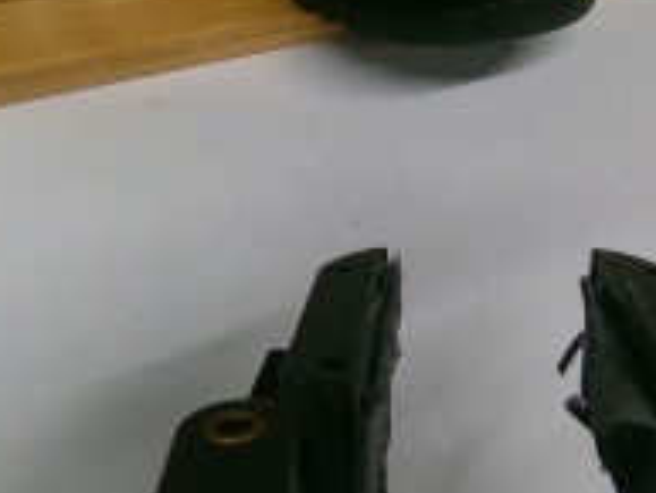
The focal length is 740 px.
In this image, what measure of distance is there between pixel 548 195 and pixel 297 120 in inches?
2.50

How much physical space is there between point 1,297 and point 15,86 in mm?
50

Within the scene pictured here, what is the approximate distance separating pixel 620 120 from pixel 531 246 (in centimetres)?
5.7

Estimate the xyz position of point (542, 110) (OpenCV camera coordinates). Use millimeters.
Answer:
(58, -36, 193)

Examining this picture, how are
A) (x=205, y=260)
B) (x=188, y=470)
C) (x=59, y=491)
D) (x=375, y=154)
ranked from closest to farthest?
(x=188, y=470) < (x=59, y=491) < (x=205, y=260) < (x=375, y=154)

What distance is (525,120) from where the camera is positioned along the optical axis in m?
0.190

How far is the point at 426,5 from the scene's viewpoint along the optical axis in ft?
0.542

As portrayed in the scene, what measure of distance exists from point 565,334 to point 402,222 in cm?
4.4

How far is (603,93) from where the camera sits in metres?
0.202

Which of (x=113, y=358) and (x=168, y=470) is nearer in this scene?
(x=168, y=470)

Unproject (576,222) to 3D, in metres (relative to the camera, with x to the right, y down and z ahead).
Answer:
(0.060, -0.006, 0.172)

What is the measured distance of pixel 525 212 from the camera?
17.2 cm

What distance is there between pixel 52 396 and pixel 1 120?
2.56 inches

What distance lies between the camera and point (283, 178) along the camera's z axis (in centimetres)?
16.7

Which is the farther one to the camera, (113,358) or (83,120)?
(83,120)

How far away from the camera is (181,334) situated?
0.142 meters

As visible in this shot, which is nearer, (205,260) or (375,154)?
(205,260)

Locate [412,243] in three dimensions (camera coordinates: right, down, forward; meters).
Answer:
(0.019, -0.001, 0.162)

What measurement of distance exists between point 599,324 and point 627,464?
0.021 metres

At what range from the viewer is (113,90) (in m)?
0.175

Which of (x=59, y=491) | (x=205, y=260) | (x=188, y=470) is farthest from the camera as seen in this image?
(x=205, y=260)

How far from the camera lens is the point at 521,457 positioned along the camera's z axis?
13.6 centimetres

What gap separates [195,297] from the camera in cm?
14.7
